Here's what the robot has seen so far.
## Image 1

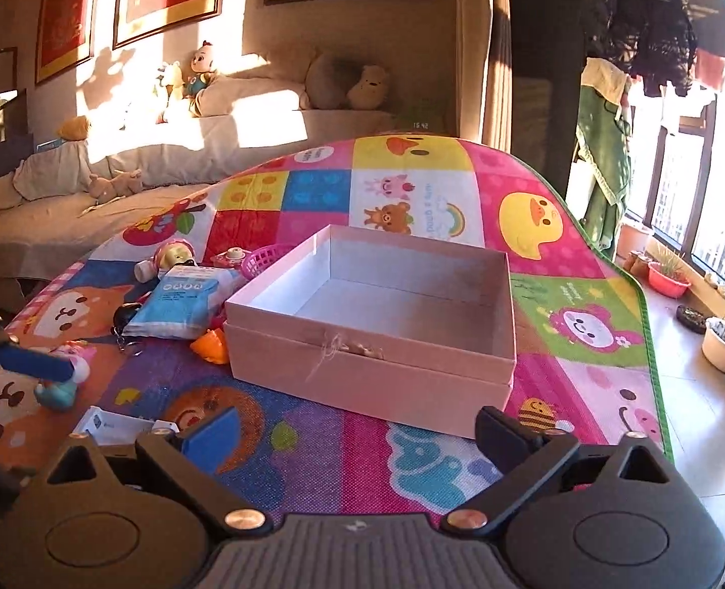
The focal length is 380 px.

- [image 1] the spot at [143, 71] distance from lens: 1394 mm.
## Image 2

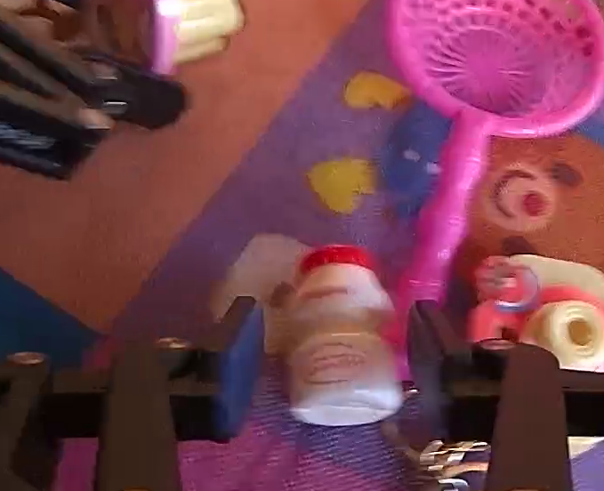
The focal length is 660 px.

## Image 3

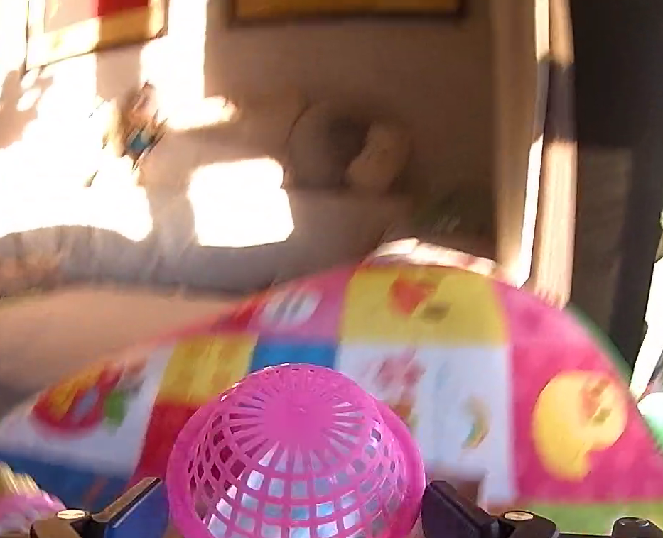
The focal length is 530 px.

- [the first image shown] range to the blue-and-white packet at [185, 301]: 310 mm.
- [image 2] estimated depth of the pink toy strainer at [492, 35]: 244 mm.
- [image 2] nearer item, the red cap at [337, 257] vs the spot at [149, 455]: The spot at [149, 455].
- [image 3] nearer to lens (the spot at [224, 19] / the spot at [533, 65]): The spot at [533, 65].
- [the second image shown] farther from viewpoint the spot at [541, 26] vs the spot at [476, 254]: The spot at [541, 26].
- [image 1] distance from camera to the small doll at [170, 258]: 396 mm.
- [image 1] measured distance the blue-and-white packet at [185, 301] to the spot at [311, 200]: 286 mm.
